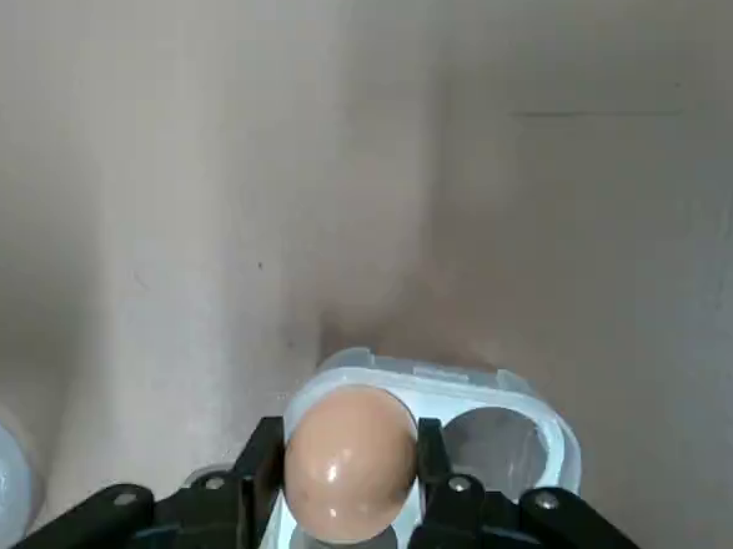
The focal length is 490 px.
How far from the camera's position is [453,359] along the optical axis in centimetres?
19.6

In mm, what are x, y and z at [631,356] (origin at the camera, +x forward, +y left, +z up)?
(191, -107, -33)

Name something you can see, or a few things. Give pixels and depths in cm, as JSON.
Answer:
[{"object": "egg", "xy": [349, 459], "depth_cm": 13.0}]

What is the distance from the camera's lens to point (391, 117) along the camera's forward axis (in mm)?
187

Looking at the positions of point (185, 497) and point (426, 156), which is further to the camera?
point (426, 156)

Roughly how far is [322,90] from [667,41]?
0.129 m

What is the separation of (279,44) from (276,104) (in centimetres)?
2.2

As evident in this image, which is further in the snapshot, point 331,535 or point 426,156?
point 426,156

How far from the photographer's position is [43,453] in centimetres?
21.3

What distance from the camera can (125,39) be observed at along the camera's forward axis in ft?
0.623

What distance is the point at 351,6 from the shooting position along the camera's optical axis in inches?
7.19

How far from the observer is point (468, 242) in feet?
0.623

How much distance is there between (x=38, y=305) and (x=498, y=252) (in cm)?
19.2

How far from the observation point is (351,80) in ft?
0.610

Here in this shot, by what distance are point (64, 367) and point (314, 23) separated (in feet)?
0.574

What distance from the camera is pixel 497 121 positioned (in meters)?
0.184

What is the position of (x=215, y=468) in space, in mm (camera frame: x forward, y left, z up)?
(199, 62, -80)

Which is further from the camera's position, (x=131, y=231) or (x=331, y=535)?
(x=131, y=231)
